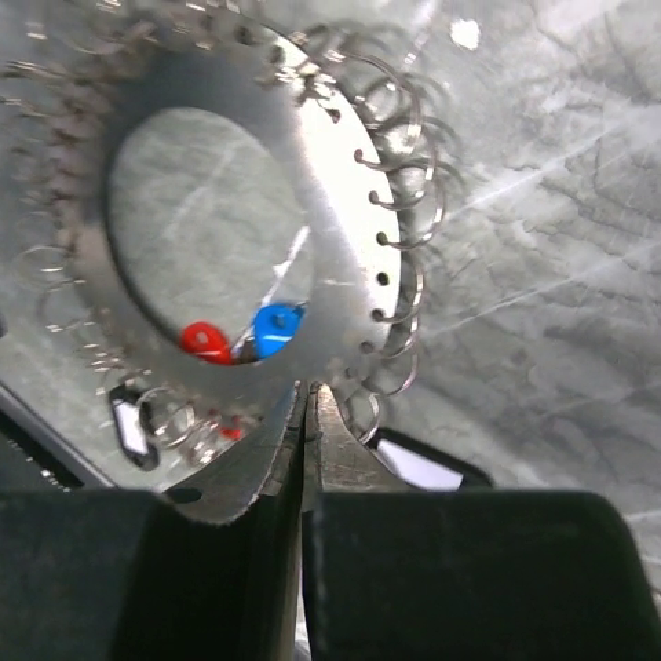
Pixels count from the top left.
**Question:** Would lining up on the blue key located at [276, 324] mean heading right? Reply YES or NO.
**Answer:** NO

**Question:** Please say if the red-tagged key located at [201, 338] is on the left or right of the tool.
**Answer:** left

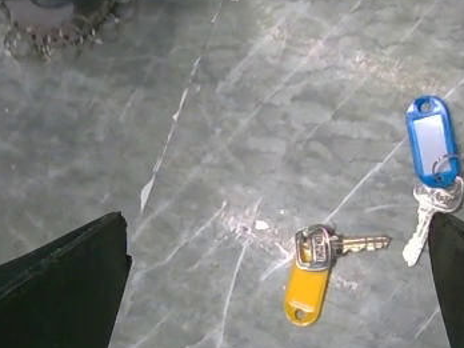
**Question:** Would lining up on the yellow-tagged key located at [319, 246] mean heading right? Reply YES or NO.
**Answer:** YES

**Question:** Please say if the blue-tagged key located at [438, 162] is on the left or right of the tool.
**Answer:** right

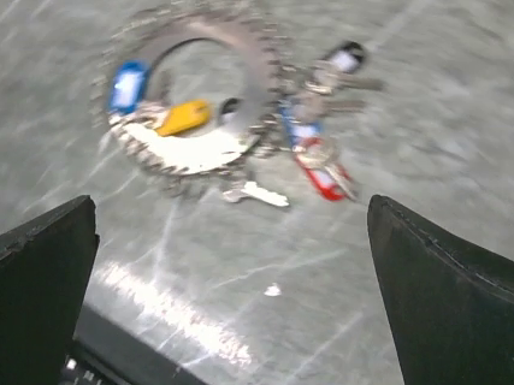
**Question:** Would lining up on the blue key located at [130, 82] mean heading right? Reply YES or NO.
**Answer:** NO

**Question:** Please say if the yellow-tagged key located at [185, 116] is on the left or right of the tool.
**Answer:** left

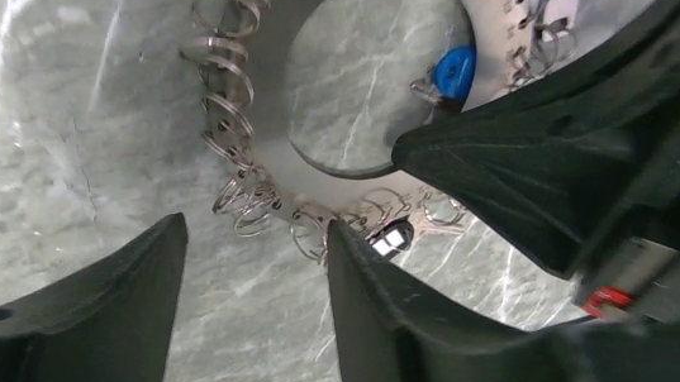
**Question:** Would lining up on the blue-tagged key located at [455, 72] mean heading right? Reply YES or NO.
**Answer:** YES

